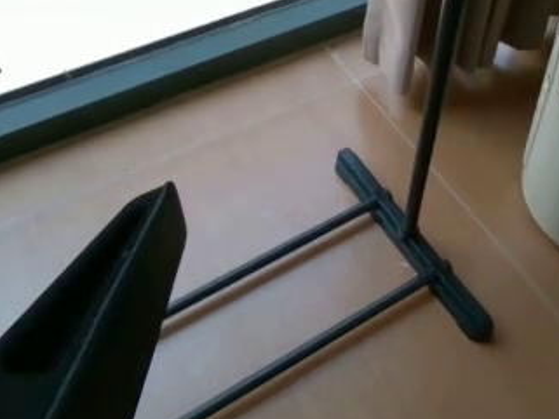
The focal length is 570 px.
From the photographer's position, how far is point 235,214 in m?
1.006

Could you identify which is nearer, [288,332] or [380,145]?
[288,332]

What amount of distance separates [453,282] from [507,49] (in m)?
0.629

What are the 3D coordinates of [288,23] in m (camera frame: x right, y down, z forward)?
(0.023, -0.389, 1.203)

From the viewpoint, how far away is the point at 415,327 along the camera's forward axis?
855 mm

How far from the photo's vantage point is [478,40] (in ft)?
3.512

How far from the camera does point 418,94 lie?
3.768 feet

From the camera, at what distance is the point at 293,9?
4.033ft

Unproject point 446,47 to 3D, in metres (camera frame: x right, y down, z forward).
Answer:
(0.183, -0.176, 0.602)

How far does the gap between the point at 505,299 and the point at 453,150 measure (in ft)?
1.050

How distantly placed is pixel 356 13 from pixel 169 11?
38.8cm

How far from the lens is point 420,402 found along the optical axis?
2.593 ft

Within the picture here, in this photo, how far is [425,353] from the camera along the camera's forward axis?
0.830m

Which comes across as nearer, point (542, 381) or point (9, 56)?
point (542, 381)

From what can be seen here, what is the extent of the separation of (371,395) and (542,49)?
86.8 cm

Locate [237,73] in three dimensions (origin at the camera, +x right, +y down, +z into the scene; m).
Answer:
(-0.081, -0.280, 1.204)

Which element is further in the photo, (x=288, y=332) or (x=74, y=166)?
(x=74, y=166)

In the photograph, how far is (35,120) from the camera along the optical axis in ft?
3.591

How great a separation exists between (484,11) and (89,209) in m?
0.797

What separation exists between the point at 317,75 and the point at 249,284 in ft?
1.641

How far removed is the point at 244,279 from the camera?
935mm
